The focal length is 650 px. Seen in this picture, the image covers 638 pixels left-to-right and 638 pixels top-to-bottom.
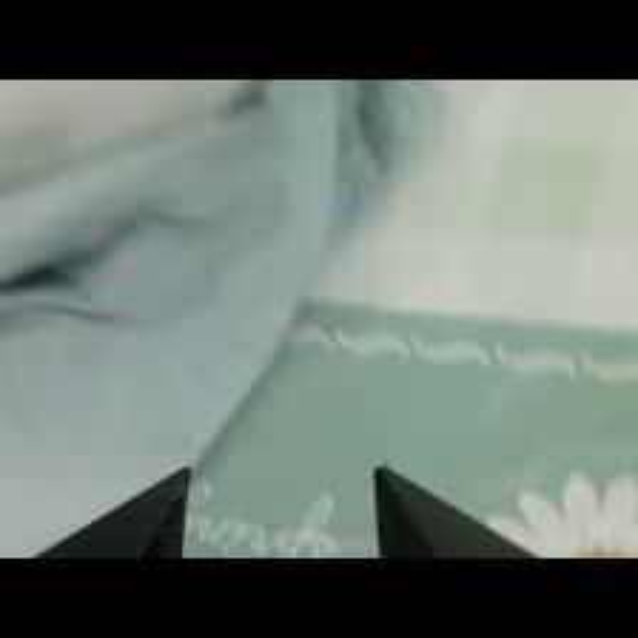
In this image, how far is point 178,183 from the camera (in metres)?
0.30

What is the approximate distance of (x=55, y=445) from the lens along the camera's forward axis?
14.24 inches

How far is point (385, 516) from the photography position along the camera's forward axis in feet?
0.59

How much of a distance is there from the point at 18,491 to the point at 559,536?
11.30 inches

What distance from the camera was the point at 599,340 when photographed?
0.892 ft

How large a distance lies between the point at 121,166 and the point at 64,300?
7.6cm

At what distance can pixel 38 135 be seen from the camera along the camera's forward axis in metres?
0.32

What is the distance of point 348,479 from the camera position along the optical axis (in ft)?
1.05

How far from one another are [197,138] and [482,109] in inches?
4.81

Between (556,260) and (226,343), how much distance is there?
0.15m

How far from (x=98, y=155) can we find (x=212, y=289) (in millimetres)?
83

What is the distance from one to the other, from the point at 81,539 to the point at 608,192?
0.23m

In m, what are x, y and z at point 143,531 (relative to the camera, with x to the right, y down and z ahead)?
(-0.030, 0.039, 0.146)

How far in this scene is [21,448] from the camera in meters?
0.37

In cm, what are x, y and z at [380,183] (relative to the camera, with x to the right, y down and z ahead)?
(4.4, -7.3, 27.8)

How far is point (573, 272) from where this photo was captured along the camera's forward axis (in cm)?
26.7

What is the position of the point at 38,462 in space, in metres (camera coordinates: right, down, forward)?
(-0.134, 0.061, 0.367)

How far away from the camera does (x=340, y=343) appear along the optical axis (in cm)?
30.3
